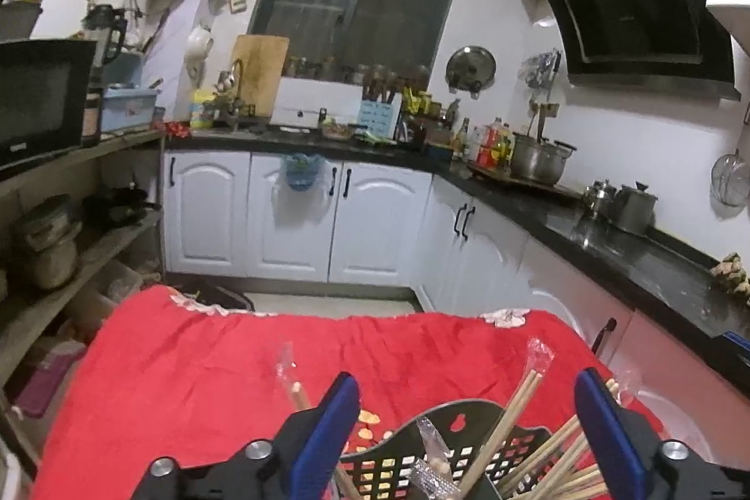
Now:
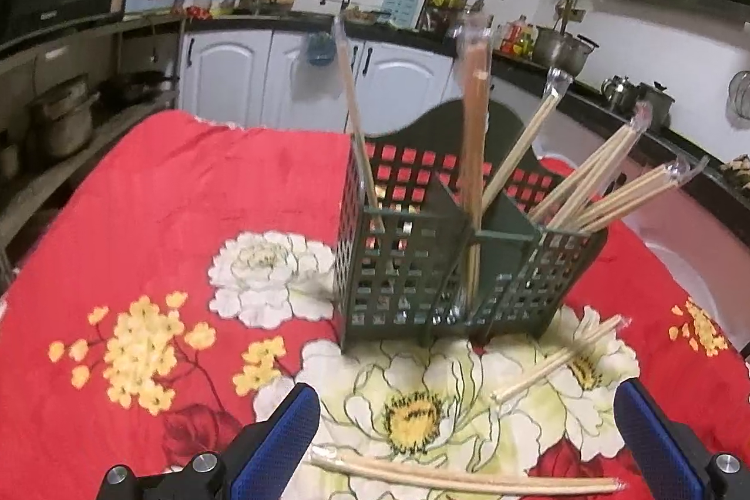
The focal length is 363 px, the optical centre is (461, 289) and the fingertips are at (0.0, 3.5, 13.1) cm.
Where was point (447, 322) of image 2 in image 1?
out of view
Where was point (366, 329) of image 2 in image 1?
out of view
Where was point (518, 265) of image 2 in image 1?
out of view
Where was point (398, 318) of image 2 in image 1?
out of view
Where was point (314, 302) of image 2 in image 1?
out of view
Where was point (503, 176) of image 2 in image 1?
[482, 463]
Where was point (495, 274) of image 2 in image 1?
out of view
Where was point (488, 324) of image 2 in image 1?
out of view
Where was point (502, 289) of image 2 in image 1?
out of view
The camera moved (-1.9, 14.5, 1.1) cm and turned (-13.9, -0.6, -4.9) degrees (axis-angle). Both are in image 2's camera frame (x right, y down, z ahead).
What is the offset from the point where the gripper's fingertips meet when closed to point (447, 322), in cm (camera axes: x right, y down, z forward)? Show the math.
Match in image 1: out of view, so can't triangulate
Depth ~ 26.0 cm
Right of the camera = (x - centre x) * depth / focal length = (447 - 461) * 26.0 / 363 = -1.0 cm
Down from the camera = (y - centre y) * depth / focal length = (322 - 289) * 26.0 / 363 = 2.4 cm
From the fingertips = (right, down, depth) - fingertips = (-1.0, 2.4, 26.0) - (0.0, 3.5, 13.1) = (-1.0, -1.1, 12.9) cm
If I closed now, would that point be between the fingertips? no
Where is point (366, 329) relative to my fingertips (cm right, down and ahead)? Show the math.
Match in image 1: out of view, so can't triangulate
Depth ~ 23.2 cm
Right of the camera ~ -6.3 cm
Down from the camera ~ 2.6 cm
From the fingertips = (right, down, depth) - fingertips = (-6.3, 2.6, 23.2) - (0.0, 3.5, 13.1) = (-6.3, -0.9, 10.1) cm
If I closed now, would that point be between the fingertips? no
